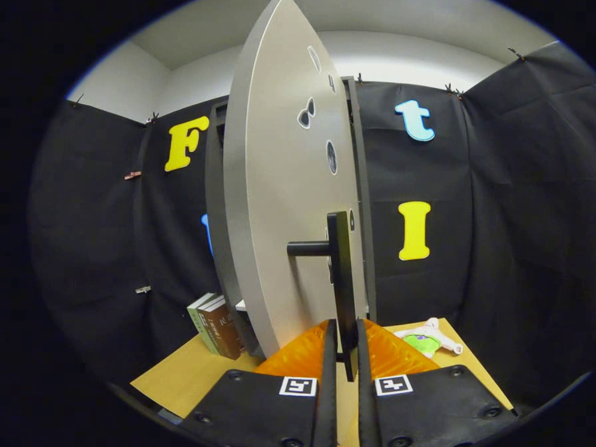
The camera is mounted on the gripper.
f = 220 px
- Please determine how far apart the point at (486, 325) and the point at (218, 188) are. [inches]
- 51.0 inches.
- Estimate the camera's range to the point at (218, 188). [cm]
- 52.1 centimetres.
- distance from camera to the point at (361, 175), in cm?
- 39.5 centimetres.
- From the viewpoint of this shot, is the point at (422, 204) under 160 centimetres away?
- Yes.
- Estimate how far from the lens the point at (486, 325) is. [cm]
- 65.2 centimetres.
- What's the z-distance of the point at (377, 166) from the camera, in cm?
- 87.1 centimetres.
